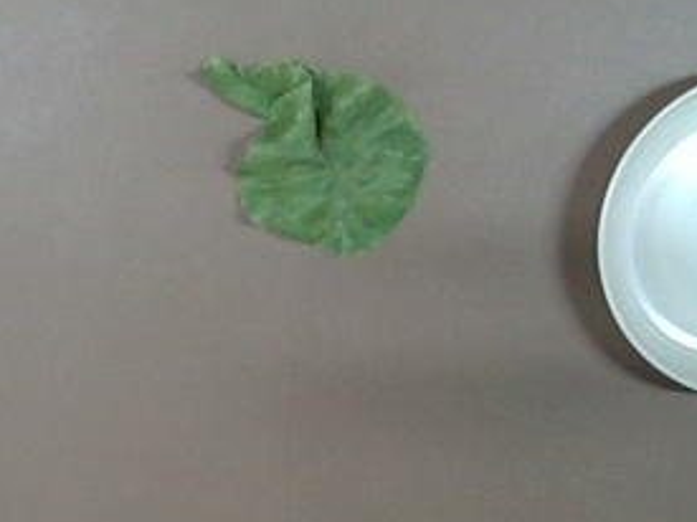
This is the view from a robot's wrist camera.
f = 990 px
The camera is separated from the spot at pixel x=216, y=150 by 587 millimeters.
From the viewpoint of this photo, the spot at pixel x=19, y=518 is 597 millimeters away.
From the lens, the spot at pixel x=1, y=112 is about 565 millimeters away.
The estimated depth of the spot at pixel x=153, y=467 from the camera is 606 millimeters.
